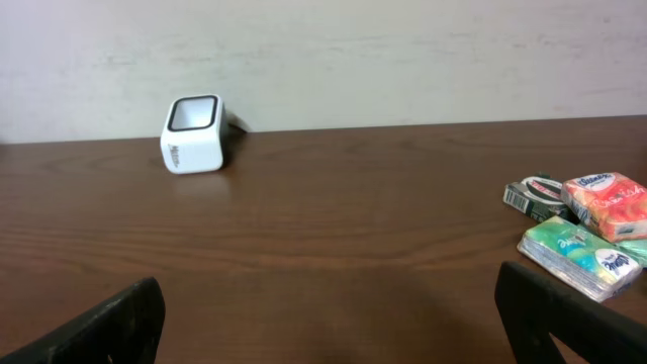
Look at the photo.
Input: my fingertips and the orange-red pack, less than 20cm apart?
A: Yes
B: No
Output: B
